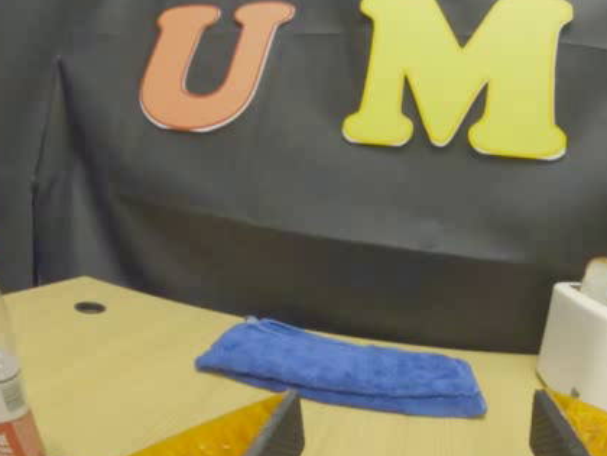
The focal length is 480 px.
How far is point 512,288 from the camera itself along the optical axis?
2.062 ft

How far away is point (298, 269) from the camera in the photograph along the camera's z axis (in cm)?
74.2

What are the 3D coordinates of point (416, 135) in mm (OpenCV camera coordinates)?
(169, -159, 672)

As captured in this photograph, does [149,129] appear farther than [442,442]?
Yes

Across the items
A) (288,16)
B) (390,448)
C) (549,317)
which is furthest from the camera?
(288,16)

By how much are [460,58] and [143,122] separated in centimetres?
59.8

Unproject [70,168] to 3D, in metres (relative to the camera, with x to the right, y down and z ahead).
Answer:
(-0.527, -0.130, 0.928)

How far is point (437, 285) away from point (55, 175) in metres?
0.825

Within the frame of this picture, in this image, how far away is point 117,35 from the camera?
0.901 m

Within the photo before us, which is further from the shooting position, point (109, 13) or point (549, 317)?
point (109, 13)

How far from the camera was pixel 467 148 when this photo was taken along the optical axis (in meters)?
0.640

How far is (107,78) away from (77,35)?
203mm

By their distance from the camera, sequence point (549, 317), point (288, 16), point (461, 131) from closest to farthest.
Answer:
point (549, 317)
point (461, 131)
point (288, 16)

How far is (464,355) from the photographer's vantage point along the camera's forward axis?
2.183 ft

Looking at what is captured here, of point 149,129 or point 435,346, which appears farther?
point 149,129

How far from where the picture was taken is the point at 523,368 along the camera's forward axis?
610 millimetres

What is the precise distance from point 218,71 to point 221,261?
0.384 metres

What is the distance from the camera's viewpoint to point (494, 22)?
2.014ft

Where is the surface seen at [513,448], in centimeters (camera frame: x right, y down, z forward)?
(20.1, 27.1, 40.3)

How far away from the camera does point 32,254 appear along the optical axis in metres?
0.913

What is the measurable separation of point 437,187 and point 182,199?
17.24 inches

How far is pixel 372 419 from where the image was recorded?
0.488 metres

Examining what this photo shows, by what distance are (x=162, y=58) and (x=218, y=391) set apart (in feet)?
2.310
